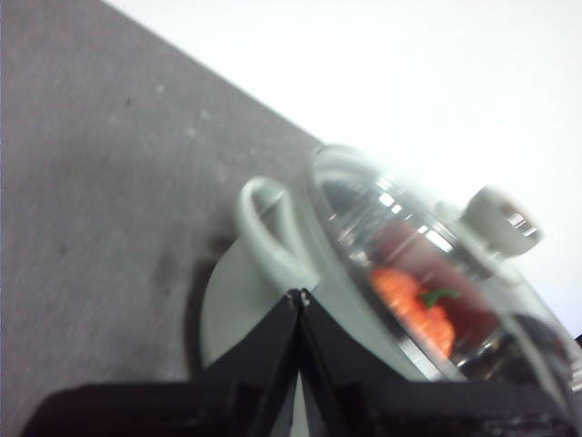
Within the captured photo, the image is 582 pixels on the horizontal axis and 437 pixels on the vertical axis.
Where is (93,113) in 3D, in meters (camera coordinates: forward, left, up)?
(0.415, 0.204, 0.106)

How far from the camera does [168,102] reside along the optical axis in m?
0.542

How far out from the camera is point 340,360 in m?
0.086

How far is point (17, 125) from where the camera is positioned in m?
0.335

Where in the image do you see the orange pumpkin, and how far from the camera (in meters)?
(414,305), 0.305 meters

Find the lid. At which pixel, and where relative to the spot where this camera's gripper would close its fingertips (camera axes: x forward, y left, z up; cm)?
(427,256), offset (20.3, -10.6, -0.3)

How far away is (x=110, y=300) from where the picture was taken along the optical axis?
270 mm

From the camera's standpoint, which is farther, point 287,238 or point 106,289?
point 106,289

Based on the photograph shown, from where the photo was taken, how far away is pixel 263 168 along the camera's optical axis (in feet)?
1.895

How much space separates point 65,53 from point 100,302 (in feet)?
1.124

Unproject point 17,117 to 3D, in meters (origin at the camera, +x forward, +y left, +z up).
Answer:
(0.341, 0.231, 0.083)

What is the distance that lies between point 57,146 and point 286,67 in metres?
0.498

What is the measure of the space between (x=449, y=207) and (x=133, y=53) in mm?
510

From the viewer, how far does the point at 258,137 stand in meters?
0.648

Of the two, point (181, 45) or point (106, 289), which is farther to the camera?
point (181, 45)

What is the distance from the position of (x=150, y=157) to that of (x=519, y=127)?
775 millimetres

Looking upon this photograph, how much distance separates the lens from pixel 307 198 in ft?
0.754

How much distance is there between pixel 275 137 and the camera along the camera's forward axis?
69.9cm

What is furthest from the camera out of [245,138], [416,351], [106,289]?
[245,138]
